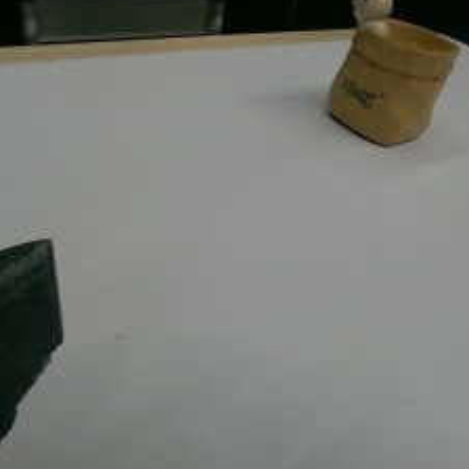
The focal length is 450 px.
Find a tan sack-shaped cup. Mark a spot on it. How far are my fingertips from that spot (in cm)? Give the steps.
Where the fingertips would meet: pixel (282, 252), depth ~ 11.2 cm
Tan sack-shaped cup: pixel (392, 86), depth ~ 33.2 cm
Forward = object depth - fingertip depth = 33.2 - 11.2 = 22.0 cm
Right of the fingertips ~ 10.2 cm
Down from the fingertips ~ -10.8 cm
Straight-line distance = sqrt(forward**2 + right**2 + down**2) = sqrt(22.0**2 + 10.2**2 + (-10.8)**2) = 26.5 cm
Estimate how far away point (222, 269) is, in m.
0.23
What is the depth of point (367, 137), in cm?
36.9
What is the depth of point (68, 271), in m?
0.21
